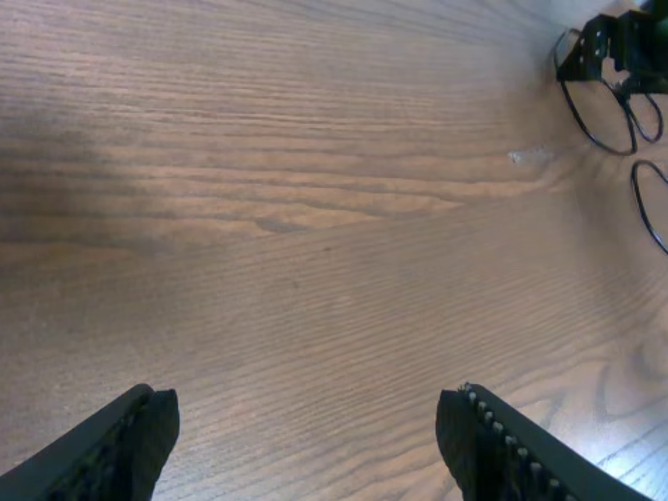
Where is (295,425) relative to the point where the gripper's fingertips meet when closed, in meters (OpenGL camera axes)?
(-0.017, -0.069, -0.169)

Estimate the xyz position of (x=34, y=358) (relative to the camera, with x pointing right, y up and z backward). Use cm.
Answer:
(-14.3, -5.1, -20.6)

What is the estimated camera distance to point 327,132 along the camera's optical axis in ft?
1.173

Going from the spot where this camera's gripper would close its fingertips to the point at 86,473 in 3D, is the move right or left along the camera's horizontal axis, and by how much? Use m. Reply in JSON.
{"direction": "left", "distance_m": 0.030}

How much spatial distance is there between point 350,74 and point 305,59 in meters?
0.043

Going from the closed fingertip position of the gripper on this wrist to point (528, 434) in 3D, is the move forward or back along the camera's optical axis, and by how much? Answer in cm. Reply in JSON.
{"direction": "back", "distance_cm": 2.2}

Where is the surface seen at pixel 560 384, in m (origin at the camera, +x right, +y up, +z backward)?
(0.195, -0.116, -0.400)

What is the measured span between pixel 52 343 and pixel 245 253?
4.60 inches

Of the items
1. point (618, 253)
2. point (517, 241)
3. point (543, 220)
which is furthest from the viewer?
point (618, 253)

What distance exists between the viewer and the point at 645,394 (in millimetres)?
462

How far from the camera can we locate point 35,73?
0.252 meters

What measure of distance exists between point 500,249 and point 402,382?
0.174 m

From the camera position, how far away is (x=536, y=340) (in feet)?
1.325

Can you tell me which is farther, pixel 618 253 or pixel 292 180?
pixel 618 253

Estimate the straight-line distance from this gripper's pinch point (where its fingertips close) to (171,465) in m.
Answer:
0.167

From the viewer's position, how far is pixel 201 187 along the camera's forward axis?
28.3 centimetres

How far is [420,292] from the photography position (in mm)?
351

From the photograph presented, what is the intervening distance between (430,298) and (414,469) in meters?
0.123

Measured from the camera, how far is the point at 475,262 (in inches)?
15.58

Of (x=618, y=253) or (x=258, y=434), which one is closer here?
(x=258, y=434)

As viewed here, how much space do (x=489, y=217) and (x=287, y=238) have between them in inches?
8.48

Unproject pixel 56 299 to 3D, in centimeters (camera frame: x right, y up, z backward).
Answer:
(-14.0, -2.5, -22.0)

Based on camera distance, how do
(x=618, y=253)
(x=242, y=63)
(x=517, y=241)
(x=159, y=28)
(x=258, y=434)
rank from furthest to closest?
(x=618, y=253) > (x=517, y=241) > (x=242, y=63) > (x=159, y=28) > (x=258, y=434)

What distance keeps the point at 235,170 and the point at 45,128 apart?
0.113 meters

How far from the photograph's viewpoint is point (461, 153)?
440mm

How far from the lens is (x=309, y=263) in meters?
0.307

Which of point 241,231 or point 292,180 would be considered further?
point 292,180
